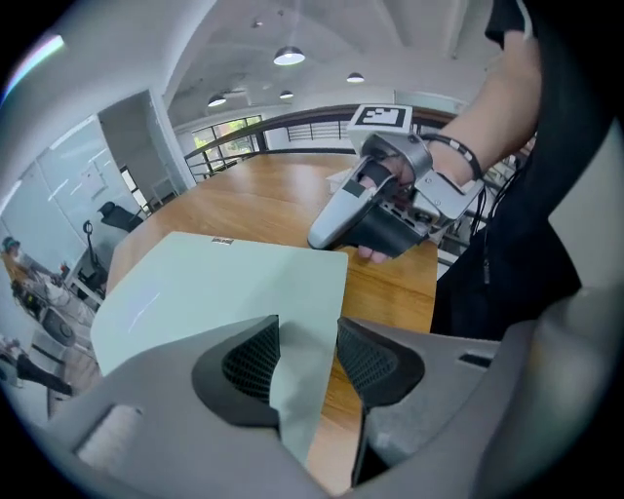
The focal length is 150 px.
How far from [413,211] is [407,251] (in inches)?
4.05

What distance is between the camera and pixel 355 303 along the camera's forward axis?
0.548 feet

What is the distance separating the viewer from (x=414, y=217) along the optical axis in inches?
5.30

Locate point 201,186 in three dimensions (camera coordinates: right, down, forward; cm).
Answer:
(-54.8, -30.5, 62.1)

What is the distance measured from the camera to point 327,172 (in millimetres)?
470

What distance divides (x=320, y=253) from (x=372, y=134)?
137mm

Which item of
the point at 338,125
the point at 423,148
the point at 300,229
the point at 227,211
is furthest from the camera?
the point at 338,125

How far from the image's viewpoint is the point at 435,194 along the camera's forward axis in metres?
0.110

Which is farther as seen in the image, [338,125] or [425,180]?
[338,125]

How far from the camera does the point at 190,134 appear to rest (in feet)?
11.440

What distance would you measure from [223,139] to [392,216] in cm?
180.9

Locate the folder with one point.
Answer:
(214,291)

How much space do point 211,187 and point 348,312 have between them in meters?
0.722

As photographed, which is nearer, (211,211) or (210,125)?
(211,211)

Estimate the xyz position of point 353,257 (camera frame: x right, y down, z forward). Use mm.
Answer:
(67, 17, 213)

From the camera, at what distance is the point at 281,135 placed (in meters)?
6.829

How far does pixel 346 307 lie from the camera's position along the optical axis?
16.6cm

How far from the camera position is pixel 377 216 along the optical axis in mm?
149
